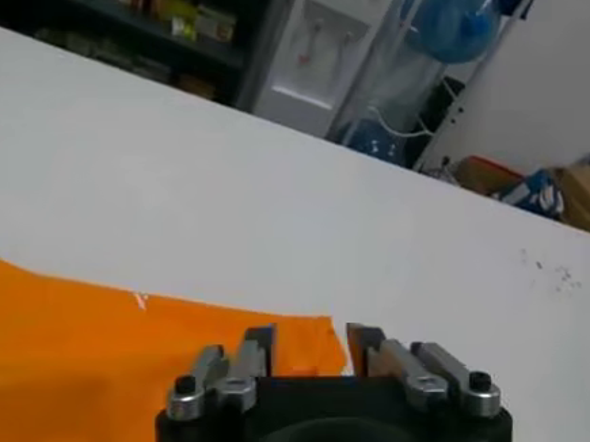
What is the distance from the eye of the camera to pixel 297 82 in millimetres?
1629

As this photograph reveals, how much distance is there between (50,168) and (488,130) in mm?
2178

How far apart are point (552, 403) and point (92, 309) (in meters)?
0.439

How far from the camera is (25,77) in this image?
496mm

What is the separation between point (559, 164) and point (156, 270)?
2490 mm

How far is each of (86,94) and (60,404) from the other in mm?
382

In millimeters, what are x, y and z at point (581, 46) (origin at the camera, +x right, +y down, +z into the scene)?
(1254, -763, 1943)

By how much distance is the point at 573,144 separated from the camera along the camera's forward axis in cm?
225.0

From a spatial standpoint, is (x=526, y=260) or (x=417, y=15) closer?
(x=526, y=260)

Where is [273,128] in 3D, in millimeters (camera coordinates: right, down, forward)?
(-31, -131, 635)

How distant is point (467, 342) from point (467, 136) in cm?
195.3

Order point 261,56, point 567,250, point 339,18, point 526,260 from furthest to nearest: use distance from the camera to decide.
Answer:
point 261,56, point 339,18, point 567,250, point 526,260

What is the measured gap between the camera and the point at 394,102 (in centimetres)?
207.3

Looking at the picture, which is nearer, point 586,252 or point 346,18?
point 586,252

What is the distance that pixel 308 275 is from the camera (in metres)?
0.440

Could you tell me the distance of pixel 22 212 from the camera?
362 mm

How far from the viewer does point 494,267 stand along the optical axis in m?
0.593

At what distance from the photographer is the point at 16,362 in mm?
263

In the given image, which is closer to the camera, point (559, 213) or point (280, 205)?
point (280, 205)

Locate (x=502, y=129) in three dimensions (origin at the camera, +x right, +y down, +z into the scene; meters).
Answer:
(1.023, -0.450, 2.192)

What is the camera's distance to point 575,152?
2.280 metres

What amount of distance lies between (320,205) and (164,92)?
10.16 inches

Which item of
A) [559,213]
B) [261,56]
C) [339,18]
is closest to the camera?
[339,18]
